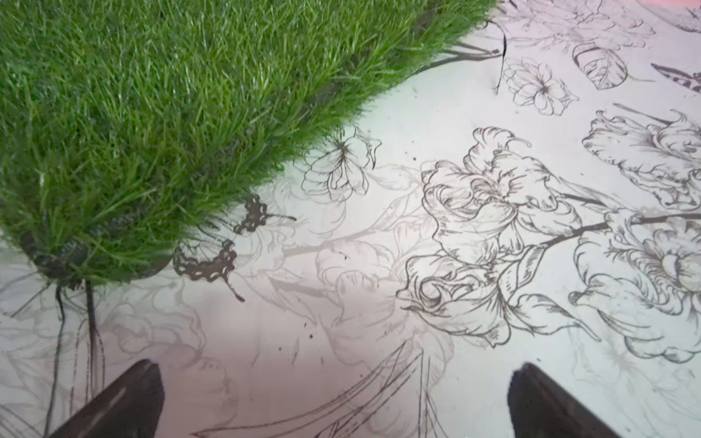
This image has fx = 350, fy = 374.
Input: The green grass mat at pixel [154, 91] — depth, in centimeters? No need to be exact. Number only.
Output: 16
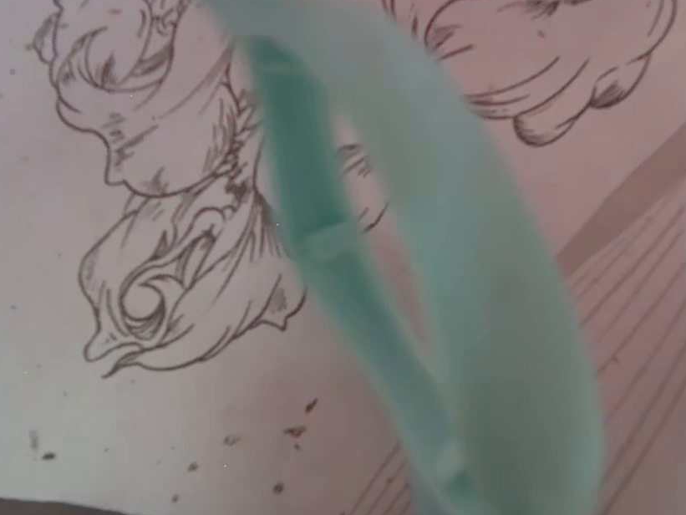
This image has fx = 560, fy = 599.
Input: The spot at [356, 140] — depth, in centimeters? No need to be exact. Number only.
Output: 12
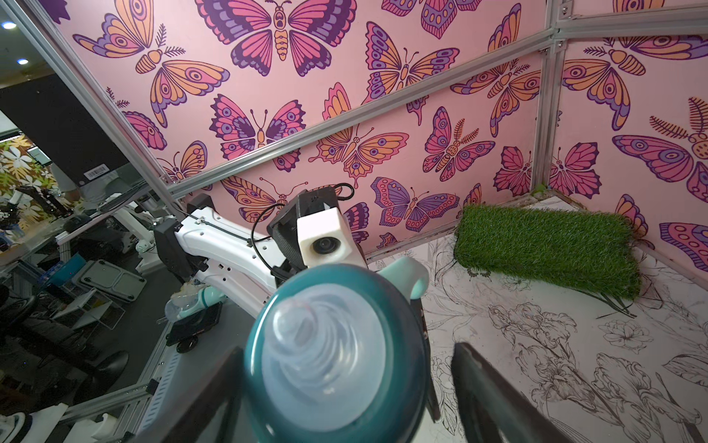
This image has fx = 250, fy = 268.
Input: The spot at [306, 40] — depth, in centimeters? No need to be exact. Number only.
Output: 54
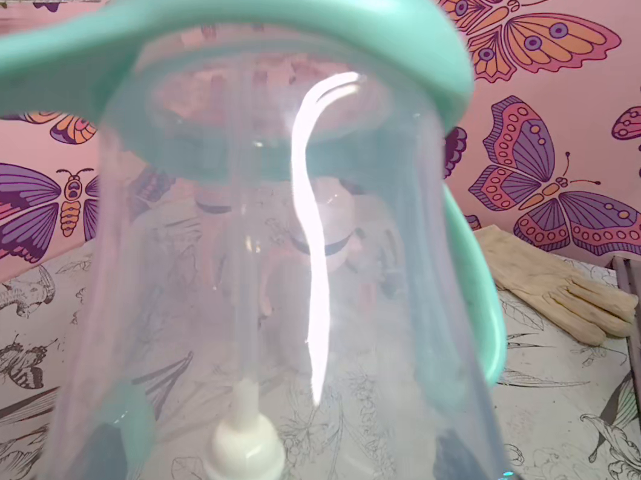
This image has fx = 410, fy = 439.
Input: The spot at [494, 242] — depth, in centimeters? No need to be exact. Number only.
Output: 68
